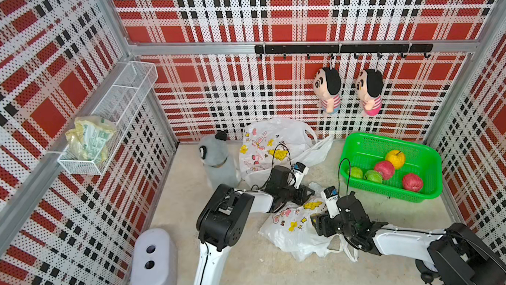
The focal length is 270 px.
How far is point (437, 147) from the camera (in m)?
1.217
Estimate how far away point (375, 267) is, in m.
0.876
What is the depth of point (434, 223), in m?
0.980
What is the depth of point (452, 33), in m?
0.896
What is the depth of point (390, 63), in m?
0.986
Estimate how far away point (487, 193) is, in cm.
92.1
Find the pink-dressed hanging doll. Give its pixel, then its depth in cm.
(369, 84), 94.0 cm
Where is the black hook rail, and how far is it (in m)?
(402, 50), 0.895 m
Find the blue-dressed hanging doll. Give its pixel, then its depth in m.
(327, 82), 0.925 m
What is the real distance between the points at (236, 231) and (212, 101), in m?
0.691
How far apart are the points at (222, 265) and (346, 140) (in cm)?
72.2
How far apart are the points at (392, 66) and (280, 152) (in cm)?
54.3
